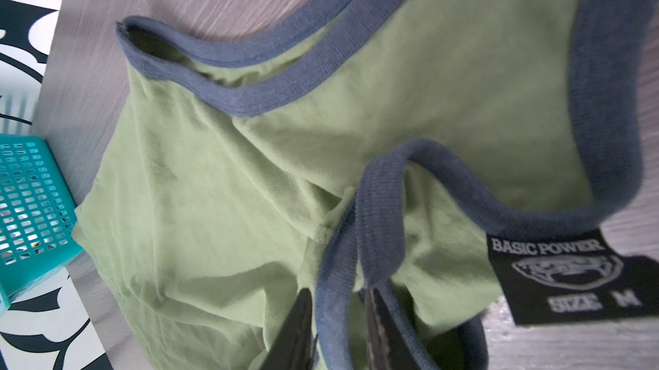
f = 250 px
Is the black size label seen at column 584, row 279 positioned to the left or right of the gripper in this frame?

right

